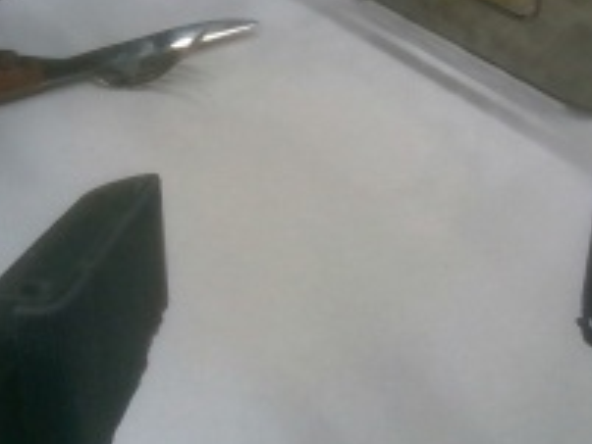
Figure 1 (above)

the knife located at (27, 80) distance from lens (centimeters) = 30.3
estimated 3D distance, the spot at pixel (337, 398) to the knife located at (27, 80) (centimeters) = 21.4
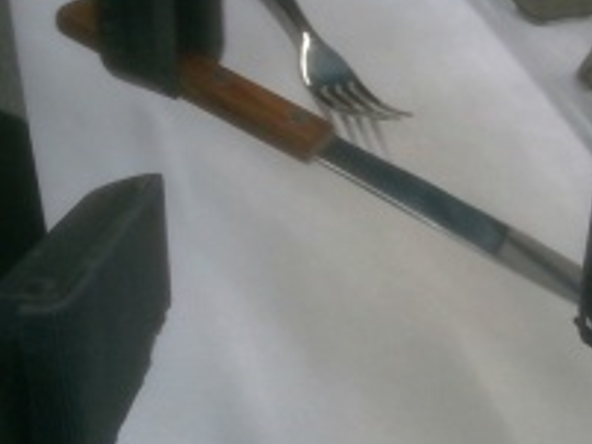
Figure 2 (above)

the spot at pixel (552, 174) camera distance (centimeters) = 26.4
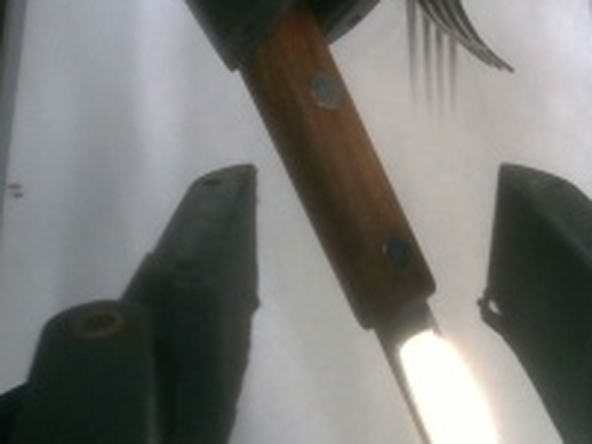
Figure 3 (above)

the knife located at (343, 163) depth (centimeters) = 9.9
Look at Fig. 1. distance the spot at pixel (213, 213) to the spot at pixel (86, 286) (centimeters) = 17.2
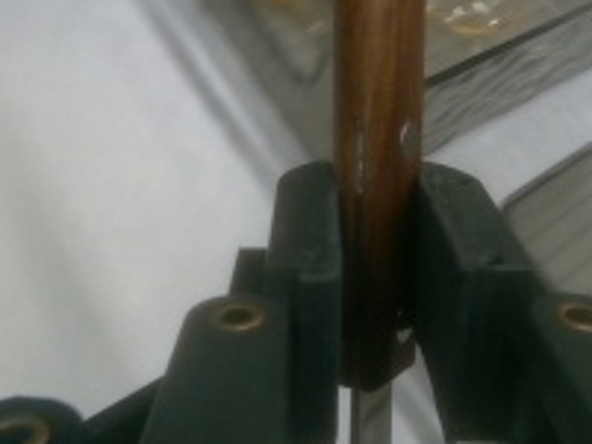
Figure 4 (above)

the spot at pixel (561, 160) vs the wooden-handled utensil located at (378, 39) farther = spot at pixel (561, 160)
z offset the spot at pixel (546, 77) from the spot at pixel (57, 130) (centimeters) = 4.1
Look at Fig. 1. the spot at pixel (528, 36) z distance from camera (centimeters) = 24.8
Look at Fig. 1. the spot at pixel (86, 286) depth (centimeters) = 7.3
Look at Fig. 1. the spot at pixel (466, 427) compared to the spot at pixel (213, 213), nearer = spot at pixel (466, 427)
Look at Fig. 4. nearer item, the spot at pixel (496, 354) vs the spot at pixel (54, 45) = spot at pixel (496, 354)
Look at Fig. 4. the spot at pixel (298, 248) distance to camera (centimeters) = 7.9
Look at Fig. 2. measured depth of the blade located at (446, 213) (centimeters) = 18.7
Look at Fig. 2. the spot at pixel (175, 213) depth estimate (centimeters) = 22.4
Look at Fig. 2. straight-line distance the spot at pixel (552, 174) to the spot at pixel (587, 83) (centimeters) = 6.6
